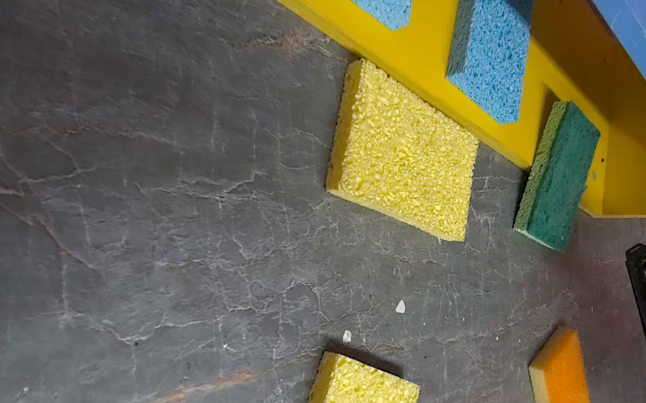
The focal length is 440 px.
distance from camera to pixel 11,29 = 18.2 cm
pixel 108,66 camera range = 20.0 cm
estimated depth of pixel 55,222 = 18.6 cm
